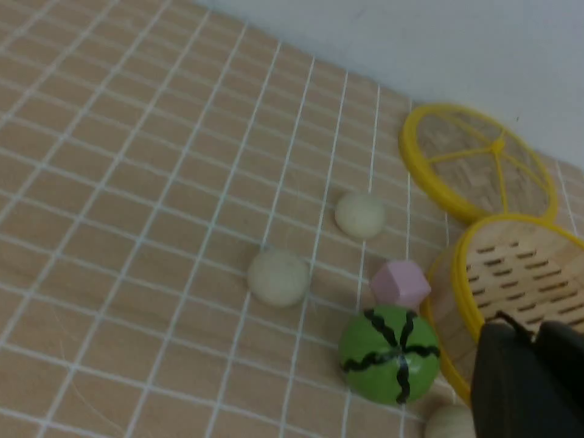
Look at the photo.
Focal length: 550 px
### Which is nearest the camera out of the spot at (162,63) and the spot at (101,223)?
the spot at (101,223)

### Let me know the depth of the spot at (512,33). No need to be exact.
roughly 26 inches

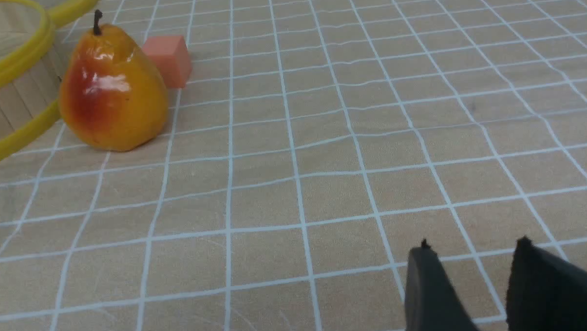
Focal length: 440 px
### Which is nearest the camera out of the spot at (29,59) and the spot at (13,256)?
the spot at (13,256)

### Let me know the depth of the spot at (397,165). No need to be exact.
roughly 13 inches

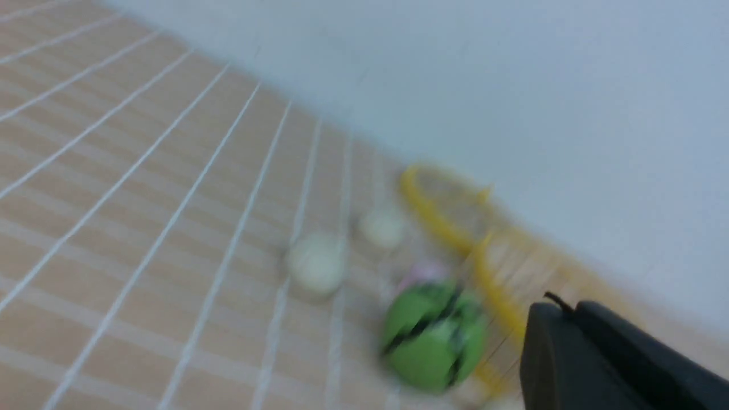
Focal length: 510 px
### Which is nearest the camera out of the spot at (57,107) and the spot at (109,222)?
the spot at (109,222)

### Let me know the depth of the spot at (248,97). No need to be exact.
roughly 27 inches

